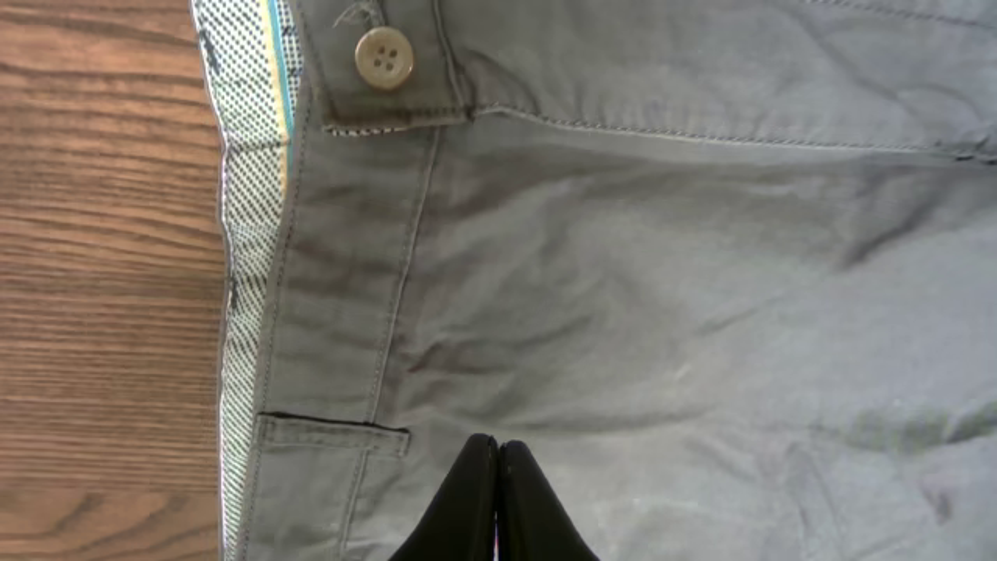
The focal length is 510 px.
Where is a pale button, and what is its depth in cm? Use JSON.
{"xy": [382, 55], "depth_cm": 13.7}
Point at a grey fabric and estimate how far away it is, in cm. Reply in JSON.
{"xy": [694, 310], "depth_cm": 17.6}
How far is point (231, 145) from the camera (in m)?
0.148
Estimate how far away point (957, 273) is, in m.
0.176
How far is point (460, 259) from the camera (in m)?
0.163
